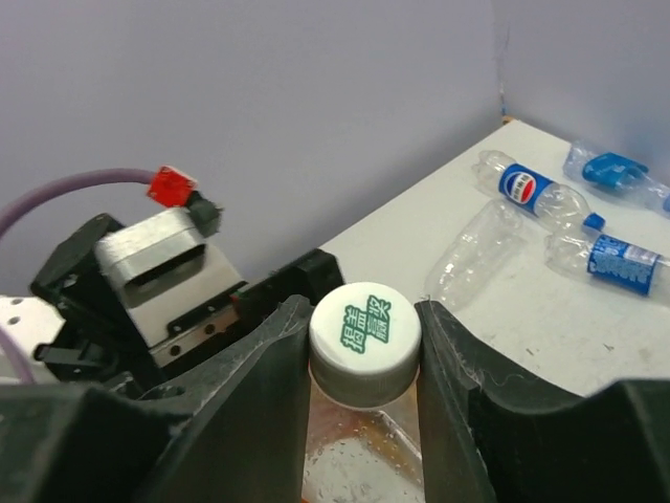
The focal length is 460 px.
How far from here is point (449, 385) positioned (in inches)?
3.15

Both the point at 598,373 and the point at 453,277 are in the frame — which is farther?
the point at 453,277

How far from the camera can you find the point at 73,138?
59.9 centimetres

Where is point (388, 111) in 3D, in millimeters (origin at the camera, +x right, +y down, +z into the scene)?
(96, -245, 791)

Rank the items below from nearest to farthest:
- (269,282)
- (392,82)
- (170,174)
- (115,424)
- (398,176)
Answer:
1. (115,424)
2. (170,174)
3. (269,282)
4. (392,82)
5. (398,176)

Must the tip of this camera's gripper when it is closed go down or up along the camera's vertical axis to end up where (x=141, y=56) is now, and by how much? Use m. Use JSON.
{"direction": "up", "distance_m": 0.262}

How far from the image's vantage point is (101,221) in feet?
0.97

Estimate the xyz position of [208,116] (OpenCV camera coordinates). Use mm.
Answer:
(-177, -191, 659)

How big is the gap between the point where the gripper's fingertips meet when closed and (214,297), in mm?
123

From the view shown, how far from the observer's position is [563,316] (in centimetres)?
56.7

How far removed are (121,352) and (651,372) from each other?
53.4cm

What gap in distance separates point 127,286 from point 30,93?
464 mm

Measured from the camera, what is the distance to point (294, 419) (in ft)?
0.35

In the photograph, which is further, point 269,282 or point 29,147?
point 29,147

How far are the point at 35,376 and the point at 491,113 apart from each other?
33.98 inches

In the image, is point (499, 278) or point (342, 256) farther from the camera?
point (342, 256)

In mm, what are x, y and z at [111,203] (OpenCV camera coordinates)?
(-310, -67, 660)

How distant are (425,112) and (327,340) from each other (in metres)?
0.79

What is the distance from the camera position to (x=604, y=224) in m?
0.61

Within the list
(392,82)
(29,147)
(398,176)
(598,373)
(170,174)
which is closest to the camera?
(170,174)

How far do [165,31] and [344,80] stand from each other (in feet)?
0.88

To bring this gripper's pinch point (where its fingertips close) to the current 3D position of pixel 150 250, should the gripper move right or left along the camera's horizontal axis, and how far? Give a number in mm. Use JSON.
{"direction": "left", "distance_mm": 94}

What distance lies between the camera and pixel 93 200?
64.7 centimetres

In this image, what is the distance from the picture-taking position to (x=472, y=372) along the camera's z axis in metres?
0.08

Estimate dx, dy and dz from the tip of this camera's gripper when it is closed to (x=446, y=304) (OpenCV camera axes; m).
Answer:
(0.151, 0.058, 0.492)

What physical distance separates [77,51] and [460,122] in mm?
637

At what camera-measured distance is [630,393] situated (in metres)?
0.03
